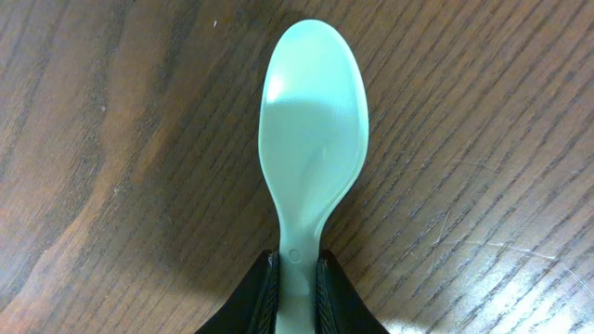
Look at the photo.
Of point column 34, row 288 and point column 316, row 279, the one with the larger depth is point column 34, row 288.
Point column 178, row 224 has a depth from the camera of 107 mm.
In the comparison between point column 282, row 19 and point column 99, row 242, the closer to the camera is point column 282, row 19.
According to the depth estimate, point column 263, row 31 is 95 mm from the camera.
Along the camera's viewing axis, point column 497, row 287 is 89 mm out.
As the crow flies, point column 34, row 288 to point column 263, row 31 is 138 mm.
